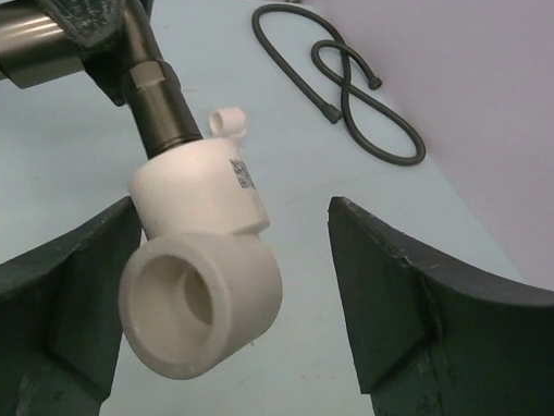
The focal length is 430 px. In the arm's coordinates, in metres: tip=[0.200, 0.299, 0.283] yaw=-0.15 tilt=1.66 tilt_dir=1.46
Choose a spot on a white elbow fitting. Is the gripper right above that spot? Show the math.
White elbow fitting: pixel (179, 284)
Spot straight below the gripper: (110, 403)
Error right in the picture ≈ -0.019 m (measured in the arm's xy plane; from this camera angle, the point appears right of the landing spot)
Error up in the picture ≈ -0.037 m (measured in the arm's xy plane; from this camera angle, the point appears above the landing spot)
Picture right, in the arm's axes = (cos(yaw), sin(yaw)) = (cos(-0.15), sin(-0.15)) = (0.989, -0.149)
Picture up, in the arm's axes = (-sin(yaw), cos(yaw)) = (0.149, 0.989)
Move = error right × picture right + error up × picture up = -0.019 × (0.989, -0.149) + (-0.037) × (0.149, 0.989) = (-0.024, -0.034) m
Target = tip + move = (0.200, 0.299) + (-0.024, -0.034) = (0.176, 0.265) m
Distance to move = √((-0.024)² + (-0.034)²) = 0.042 m
Lined up (within 0.02 m)? 0.042 ≥ 0.02, so no
